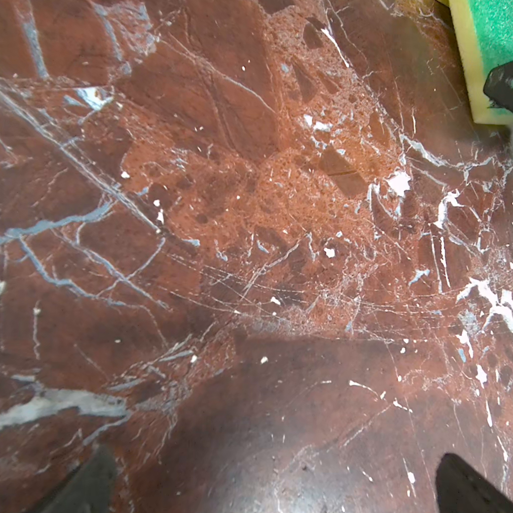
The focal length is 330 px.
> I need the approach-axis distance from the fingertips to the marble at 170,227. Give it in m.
0.072 m
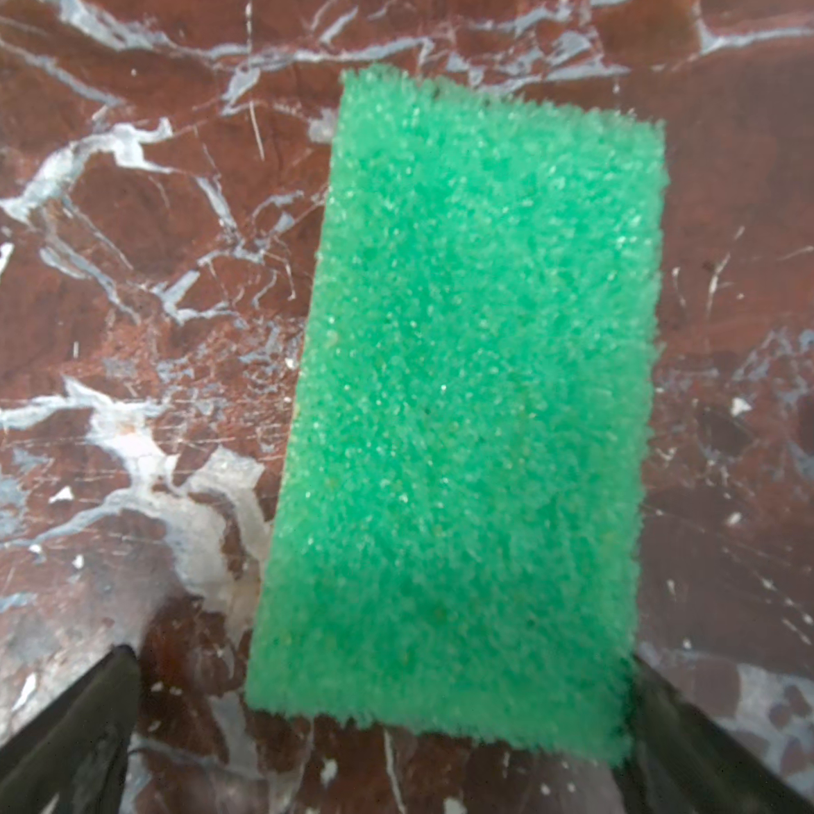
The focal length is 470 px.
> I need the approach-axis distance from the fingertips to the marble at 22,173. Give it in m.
0.057 m
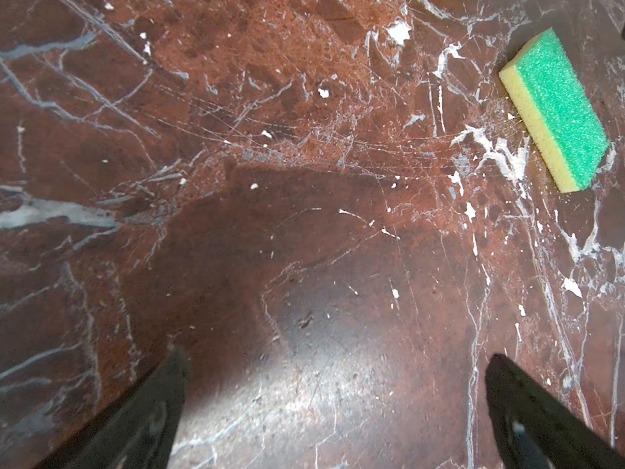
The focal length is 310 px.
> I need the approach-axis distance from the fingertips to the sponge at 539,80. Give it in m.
0.202 m
